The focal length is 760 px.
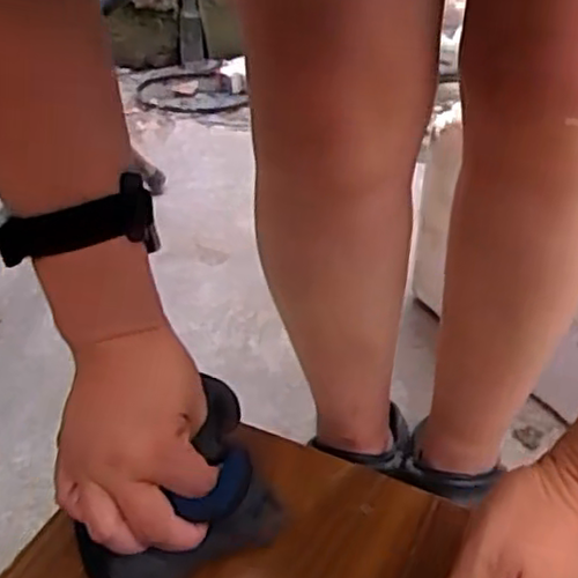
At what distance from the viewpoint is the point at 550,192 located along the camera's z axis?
481mm

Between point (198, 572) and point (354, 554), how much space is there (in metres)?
0.09

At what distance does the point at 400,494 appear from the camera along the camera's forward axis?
0.45 meters

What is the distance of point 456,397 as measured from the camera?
635mm

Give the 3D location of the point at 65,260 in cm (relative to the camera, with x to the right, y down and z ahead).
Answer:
(-11.6, -1.4, 39.6)

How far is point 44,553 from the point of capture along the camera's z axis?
432mm

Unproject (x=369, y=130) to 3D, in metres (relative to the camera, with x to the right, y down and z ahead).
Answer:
(0.047, -0.092, 0.444)

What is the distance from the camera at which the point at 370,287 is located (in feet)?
1.87

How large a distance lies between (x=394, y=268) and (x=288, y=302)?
0.09 meters

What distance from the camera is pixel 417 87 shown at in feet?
1.49

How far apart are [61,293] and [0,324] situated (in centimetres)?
63.5

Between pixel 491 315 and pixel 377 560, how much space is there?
8.75 inches

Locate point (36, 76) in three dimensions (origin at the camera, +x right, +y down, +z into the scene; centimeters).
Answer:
(-12.1, -10.1, 36.8)

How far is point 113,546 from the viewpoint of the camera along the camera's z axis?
1.279 feet

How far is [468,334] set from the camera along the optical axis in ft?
1.98

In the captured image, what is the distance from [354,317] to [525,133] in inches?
7.56

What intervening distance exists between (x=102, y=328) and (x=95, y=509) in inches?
3.72

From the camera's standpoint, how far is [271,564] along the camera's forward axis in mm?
421
